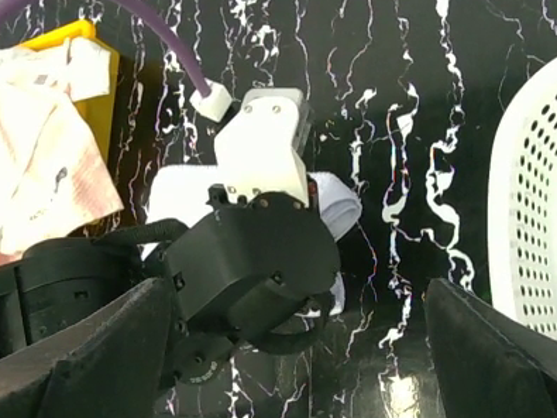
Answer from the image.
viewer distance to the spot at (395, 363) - 429 mm.
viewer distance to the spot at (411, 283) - 435 mm.
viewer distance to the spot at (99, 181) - 619 mm.
